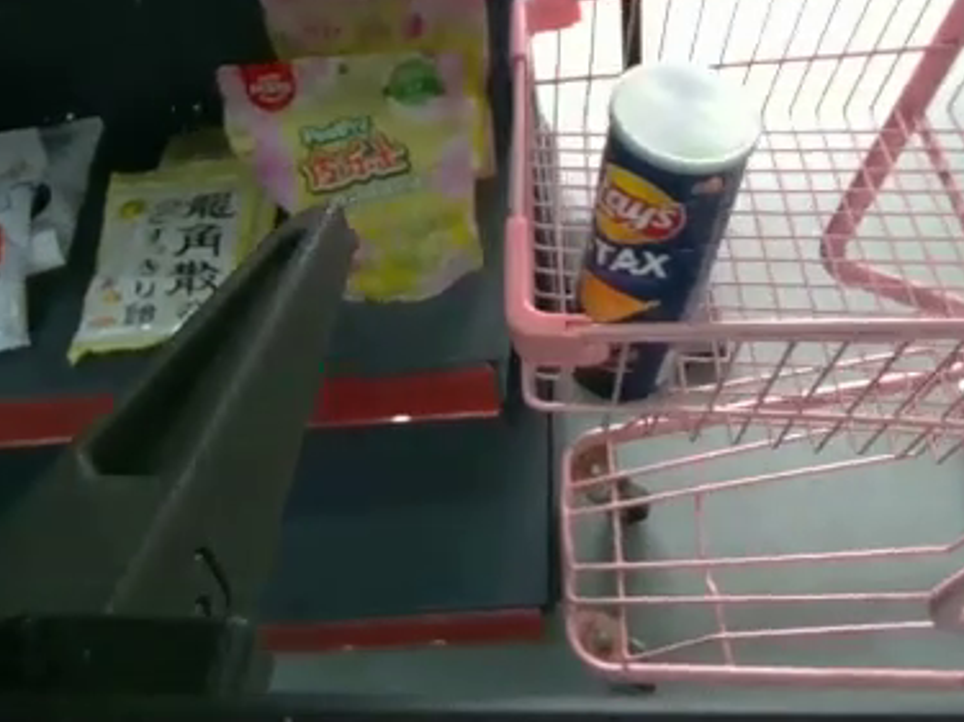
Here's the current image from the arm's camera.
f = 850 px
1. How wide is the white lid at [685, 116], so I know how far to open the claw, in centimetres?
roughly 6.5 centimetres
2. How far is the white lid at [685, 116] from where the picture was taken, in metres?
Maybe 0.372 metres.
